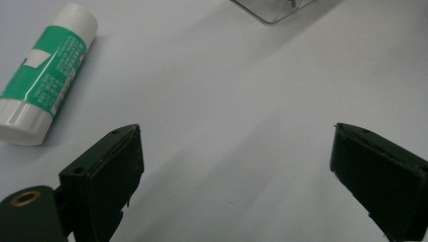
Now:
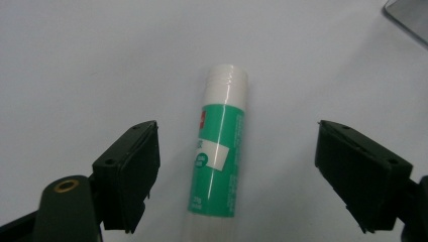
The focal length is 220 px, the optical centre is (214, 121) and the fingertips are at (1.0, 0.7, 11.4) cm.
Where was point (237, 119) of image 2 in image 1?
[69, 38]
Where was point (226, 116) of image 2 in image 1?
[57, 34]
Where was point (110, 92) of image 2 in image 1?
out of view
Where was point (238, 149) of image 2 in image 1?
[65, 61]
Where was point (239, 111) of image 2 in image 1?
[74, 34]
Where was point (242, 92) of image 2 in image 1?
[83, 25]
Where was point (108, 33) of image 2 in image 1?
out of view
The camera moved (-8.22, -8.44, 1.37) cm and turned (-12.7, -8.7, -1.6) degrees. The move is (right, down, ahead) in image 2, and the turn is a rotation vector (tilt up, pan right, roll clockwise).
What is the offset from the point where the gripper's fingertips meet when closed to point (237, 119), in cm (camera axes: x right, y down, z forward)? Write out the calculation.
Same point in image 1: (69, 38)
Lens distortion: small
With the camera's turn undone = (69, 38) rotated by (12.7, 8.7, 1.6) degrees = (103, -17)
Disparity in y = -17 - 119 = -136 px
Pixels from centre = -17 - 121 = -138 px
Depth = (focal length * move down - pixels from centre * move ahead) / disparity = (220 * (-8.44) - (-138) * 1.37) / (-136) = (-1856.8 - (-189.06)) / (-136) = -1667.74 / (-136) = 12.3 cm
Right of the camera = (x - centre x) * depth / focal length = (237 - 214) * 12.3 / 220 = 1.3 cm
Down from the camera = (y - centre y) * depth / focal length = (119 - 121) * 12.3 / 220 = -0.1 cm
From the fingertips = (right, down, depth) - fingertips = (1.3, -0.1, 12.3) - (1.0, 0.7, 11.4) = (0.3, -0.8, 0.9) cm
Would the fingertips close on that exact spot? maybe
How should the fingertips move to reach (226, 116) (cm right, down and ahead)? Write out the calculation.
Same point in image 1: (57, 34)
Lens distortion: small
With the camera's turn undone = (57, 34) rotated by (12.7, 8.7, 1.6) degrees = (91, -21)
Disparity in y = -21 - 116 = -137 px
Pixels from centre = -21 - 121 = -142 px
Depth = (focal length * move down - pixels from centre * move ahead) / disparity = (220 * (-8.44) - (-142) * 1.37) / (-137) = (-1856.8 - (-194.54)) / (-137) = -1662.26 / (-137) = 12.1 cm
Right of the camera = (x - centre x) * depth / focal length = (226 - 214) * 12.1 / 220 = 0.7 cm
Down from the camera = (y - centre y) * depth / focal length = (116 - 121) * 12.1 / 220 = -0.3 cm
From the fingertips = (right, down, depth) - fingertips = (0.7, -0.3, 12.1) - (1.0, 0.7, 11.4) = (-0.3, -1.0, 0.7) cm
Would the fingertips close on that exact spot? maybe
